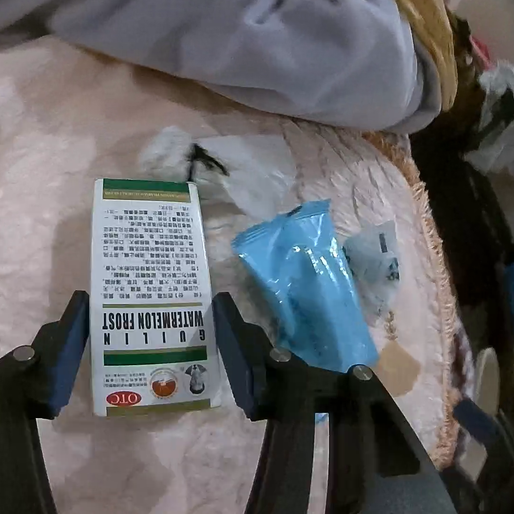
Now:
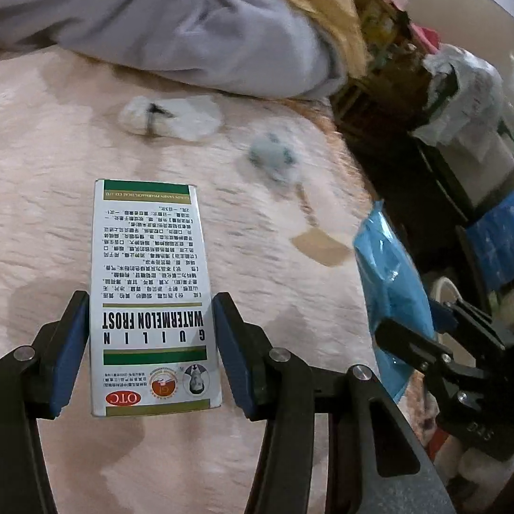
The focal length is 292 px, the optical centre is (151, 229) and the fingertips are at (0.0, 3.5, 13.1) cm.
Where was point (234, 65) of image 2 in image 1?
[329, 90]
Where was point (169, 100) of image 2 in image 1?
[221, 139]
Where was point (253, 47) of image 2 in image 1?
[360, 63]
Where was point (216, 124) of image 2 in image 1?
[292, 184]
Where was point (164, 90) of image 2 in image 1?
[211, 111]
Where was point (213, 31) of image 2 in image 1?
[298, 28]
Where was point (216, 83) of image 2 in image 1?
[296, 113]
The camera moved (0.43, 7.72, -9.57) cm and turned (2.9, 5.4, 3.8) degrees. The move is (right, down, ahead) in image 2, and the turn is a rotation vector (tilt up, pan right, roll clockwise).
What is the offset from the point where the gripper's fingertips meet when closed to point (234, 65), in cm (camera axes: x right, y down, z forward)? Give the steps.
In image 1: (329, 90)
Lens distortion: too large to triangulate
Depth by eye ≈ 24.1 cm
Right of the camera ≈ 8.0 cm
Down from the camera ≈ -15.8 cm
From the fingertips = (right, down, depth) - fingertips = (8.0, -15.8, 24.1) - (0.0, 3.5, 13.1) = (8.0, -19.3, 11.0) cm
If I closed now, would that point be between the fingertips? no
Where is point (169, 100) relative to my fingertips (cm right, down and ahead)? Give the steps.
In image 1: (221, 139)
Lens distortion: too large to triangulate
Depth by eye ≈ 26.0 cm
Right of the camera ≈ 1.8 cm
Down from the camera ≈ -12.4 cm
From the fingertips = (right, down, depth) - fingertips = (1.8, -12.4, 26.0) - (0.0, 3.5, 13.1) = (1.8, -15.9, 12.9) cm
If I closed now, would that point be between the fingertips? no
